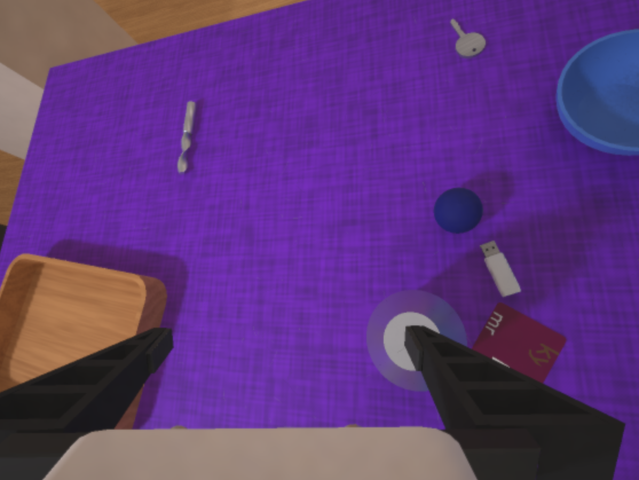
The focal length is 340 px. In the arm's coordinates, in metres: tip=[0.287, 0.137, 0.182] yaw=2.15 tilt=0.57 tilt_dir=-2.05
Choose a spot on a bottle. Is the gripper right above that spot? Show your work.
Bottle: at (396, 333)
Where the gripper would land: (373, 331)
Error right in the picture ≈ 0.032 m
Error up in the picture ≈ -0.001 m
Picture right, in the arm's axes = (cos(yaw), sin(yaw)) = (cos(2.15), sin(2.15)) = (-0.547, 0.837)
Picture up, in the arm's axes = (-sin(yaw), cos(yaw)) = (-0.837, -0.547)
Move = error right × picture right + error up × picture up = 0.032 × (-0.547, 0.837) + (-0.001) × (-0.837, -0.547) = (-0.017, 0.027) m
New position = tip + move = (0.287, 0.137) + (-0.017, 0.027) = (0.270, 0.164) m
Distance to move = √((-0.017)² + 0.027²) = 0.032 m
Lined up (within 0.02 m)? 0.032 ≥ 0.02, so no
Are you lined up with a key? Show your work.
Key: at (467, 42)
Where the gripper would land: (373, 331)
Error right in the picture ≈ 0.111 m
Error up in the picture ≈ 0.286 m
Picture right, in the arm's axes = (cos(yaw), sin(yaw)) = (cos(2.15), sin(2.15)) = (-0.547, 0.837)
Picture up, in the arm's axes = (-sin(yaw), cos(yaw)) = (-0.837, -0.547)
Move = error right × picture right + error up × picture up = 0.111 × (-0.547, 0.837) + 0.286 × (-0.837, -0.547) = (-0.300, -0.064) m
New position = tip + move = (0.287, 0.137) + (-0.300, -0.064) = (-0.013, 0.073) m
Distance to move = √((-0.300)² + (-0.064)²) = 0.307 m
Lined up (within 0.02 m)? 0.307 ≥ 0.02, so no
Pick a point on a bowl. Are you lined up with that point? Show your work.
Bowl: at (626, 93)
Where the gripper would land: (373, 331)
Error right in the picture ≈ 0.229 m
Error up in the picture ≈ 0.197 m
Picture right, in the arm's axes = (cos(yaw), sin(yaw)) = (cos(2.15), sin(2.15)) = (-0.547, 0.837)
Picture up, in the arm's axes = (-sin(yaw), cos(yaw)) = (-0.837, -0.547)
Move = error right × picture right + error up × picture up = 0.229 × (-0.547, 0.837) + 0.197 × (-0.837, -0.547) = (-0.290, 0.084) m
New position = tip + move = (0.287, 0.137) + (-0.290, 0.084) = (-0.003, 0.221) m
Distance to move = √((-0.290)² + 0.084²) = 0.302 m
Lined up (within 0.02 m)? 0.302 ≥ 0.02, so no
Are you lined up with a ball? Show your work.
Ball: at (458, 210)
Where the gripper would land: (373, 331)
Error right in the picture ≈ 0.080 m
Error up in the picture ≈ 0.095 m
Picture right, in the arm's axes = (cos(yaw), sin(yaw)) = (cos(2.15), sin(2.15)) = (-0.547, 0.837)
Picture up, in the arm's axes = (-sin(yaw), cos(yaw)) = (-0.837, -0.547)
Move = error right × picture right + error up × picture up = 0.080 × (-0.547, 0.837) + 0.095 × (-0.837, -0.547) = (-0.123, 0.015) m
New position = tip + move = (0.287, 0.137) + (-0.123, 0.015) = (0.164, 0.152) m
Distance to move = √((-0.123)² + 0.015²) = 0.124 m
Lined up (within 0.02 m)? 0.124 ≥ 0.02, so no
